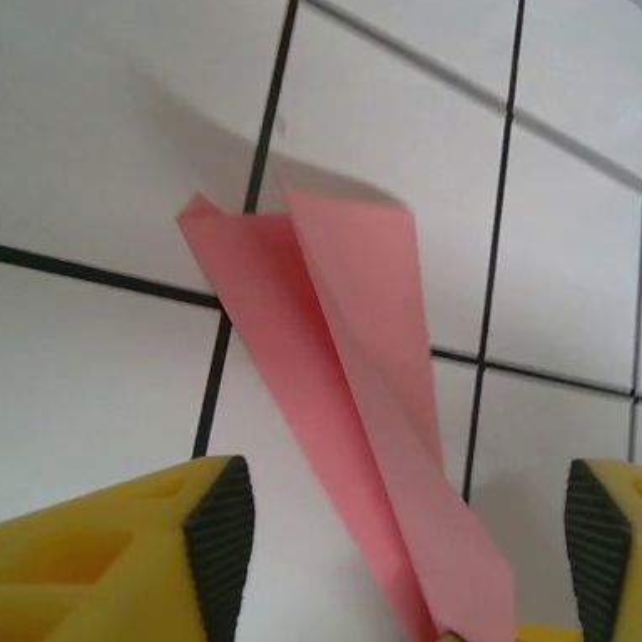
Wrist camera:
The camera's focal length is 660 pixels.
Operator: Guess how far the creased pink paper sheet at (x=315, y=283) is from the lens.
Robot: 0.196 meters
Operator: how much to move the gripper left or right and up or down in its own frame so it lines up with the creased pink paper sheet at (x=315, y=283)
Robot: 0.027 meters left; 0.025 meters down
